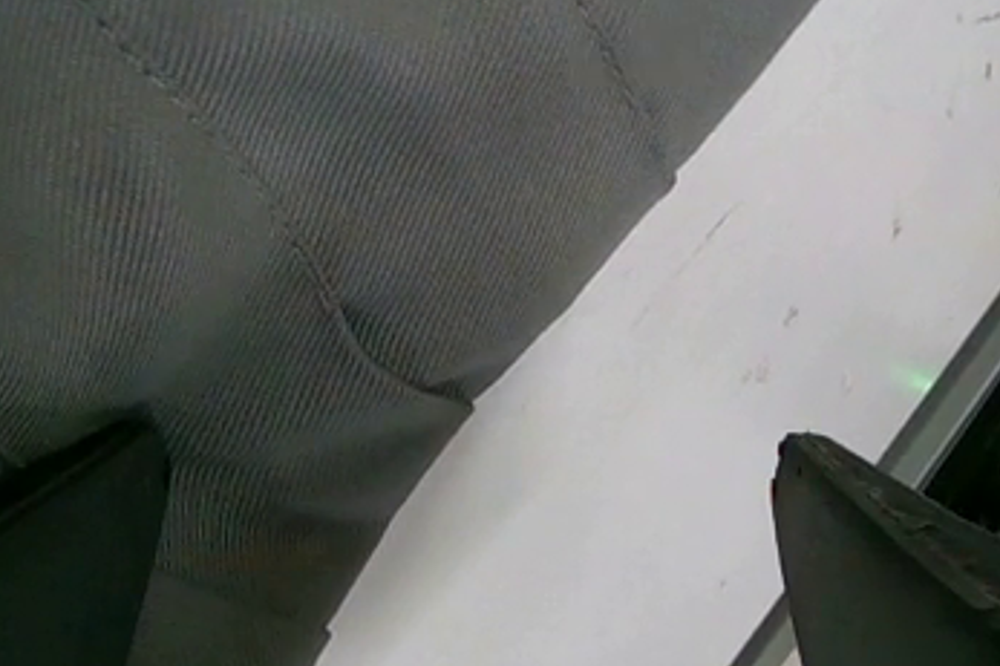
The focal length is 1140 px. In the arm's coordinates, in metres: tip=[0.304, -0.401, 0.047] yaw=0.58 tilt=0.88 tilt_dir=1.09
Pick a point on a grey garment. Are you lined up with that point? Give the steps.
Grey garment: pixel (191, 27)
Going straight down, the gripper lands at: (331, 382)
Error right in the image ≈ -0.014 m
Error up in the image ≈ 0.055 m
Image right, in the arm's axes = (cos(yaw), sin(yaw)) = (cos(0.58), sin(0.58)) = (0.836, 0.548)
Image up, in the arm's axes = (-sin(yaw), cos(yaw)) = (-0.548, 0.836)
Move = error right × image right + error up × image up = -0.014 × (0.836, 0.548) + 0.055 × (-0.548, 0.836) = (-0.042, 0.038) m
New position = tip + move = (0.304, -0.401) + (-0.042, 0.038) = (0.262, -0.363) m
Distance to move = √((-0.042)² + 0.038²) = 0.057 m
Lined up (within 0.02 m)? 0.057 ≥ 0.02, so no
